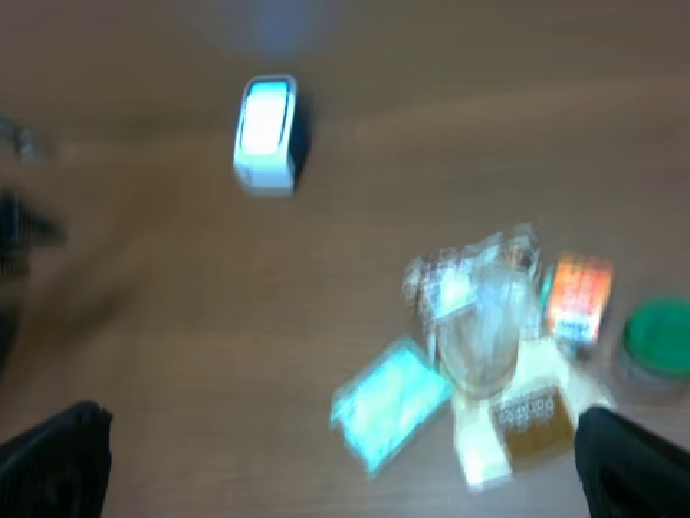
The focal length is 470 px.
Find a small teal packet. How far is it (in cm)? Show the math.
Location: (384, 403)
Edge pixels: (345, 442), (431, 368)
Apparent size = √((431 − 345)² + (442 − 368)²) = 113 px
Actual size ≈ 12.4 cm
Distance from the camera = focal length × actual size / apparent size = 470 × 12.4 / 113 = 51.6 cm
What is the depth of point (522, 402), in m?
0.470
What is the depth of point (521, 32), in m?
0.594
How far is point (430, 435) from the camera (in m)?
0.487
